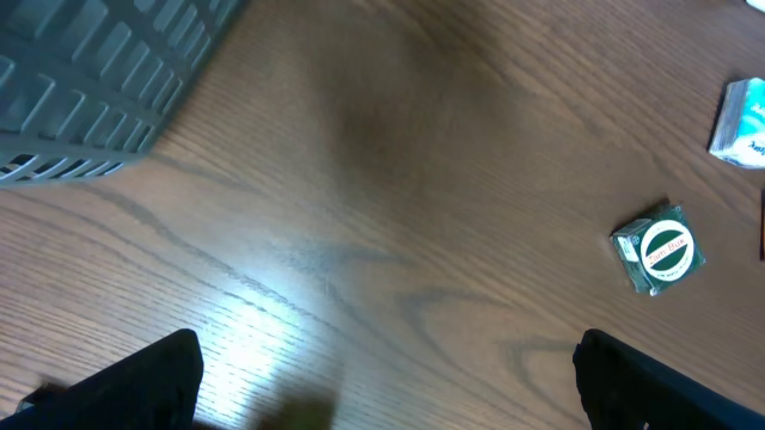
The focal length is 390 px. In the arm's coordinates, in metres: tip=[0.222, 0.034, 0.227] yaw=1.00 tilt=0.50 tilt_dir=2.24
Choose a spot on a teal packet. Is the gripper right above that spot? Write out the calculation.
Teal packet: at (736, 147)
Spot straight below the gripper: (334, 258)
Error right in the picture ~ 0.367 m
Error up in the picture ~ 0.106 m
Picture right, in the arm's axes = (cos(yaw), sin(yaw)) = (cos(1.00), sin(1.00)) = (0.540, 0.841)
Picture up, in the arm's axes = (-sin(yaw), cos(yaw)) = (-0.841, 0.540)
Move = error right * picture right + error up * picture up = 0.367 * (0.540, 0.841) + 0.106 * (-0.841, 0.540) = (0.109, 0.366) m
Target = tip + move = (0.222, 0.034) + (0.109, 0.366) = (0.331, 0.400) m
Distance to move = sqrt(0.109**2 + 0.366**2) = 0.382 m
Lined up (within 0.02 m)? 0.382 >= 0.02, so no
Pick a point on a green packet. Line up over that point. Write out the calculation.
Green packet: at (654, 243)
Spot straight below the gripper: (334, 258)
Error right in the picture ~ 0.287 m
Error up in the picture ~ 0.016 m
Picture right, in the arm's axes = (cos(yaw), sin(yaw)) = (cos(1.00), sin(1.00)) = (0.540, 0.841)
Picture up, in the arm's axes = (-sin(yaw), cos(yaw)) = (-0.841, 0.540)
Move = error right * picture right + error up * picture up = 0.287 * (0.540, 0.841) + 0.016 * (-0.841, 0.540) = (0.142, 0.250) m
Target = tip + move = (0.222, 0.034) + (0.142, 0.250) = (0.364, 0.284) m
Distance to move = sqrt(0.142**2 + 0.250**2) = 0.288 m
Lined up before moving (within 0.02 m)? 0.288 >= 0.02, so no
